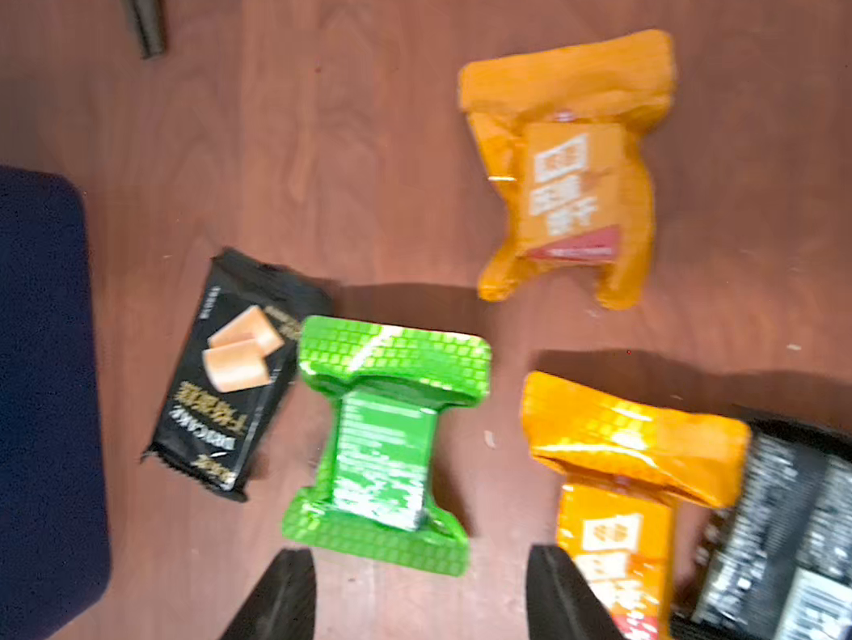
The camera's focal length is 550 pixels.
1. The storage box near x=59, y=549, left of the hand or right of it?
left
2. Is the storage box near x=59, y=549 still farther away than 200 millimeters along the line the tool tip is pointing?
nope
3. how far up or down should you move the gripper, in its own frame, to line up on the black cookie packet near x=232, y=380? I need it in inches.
down by 1.5 inches
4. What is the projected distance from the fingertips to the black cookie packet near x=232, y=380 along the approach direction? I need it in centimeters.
10.5 centimeters
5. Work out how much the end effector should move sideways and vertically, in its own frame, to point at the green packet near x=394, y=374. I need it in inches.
left by 0.6 inches, then down by 1.0 inches
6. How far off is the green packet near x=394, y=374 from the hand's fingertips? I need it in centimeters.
9.8 centimeters
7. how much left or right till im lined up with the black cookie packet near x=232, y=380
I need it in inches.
left by 3.0 inches
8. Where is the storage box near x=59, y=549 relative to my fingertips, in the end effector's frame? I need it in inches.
left by 5.8 inches, then down by 3.8 inches, then forward by 3.3 inches
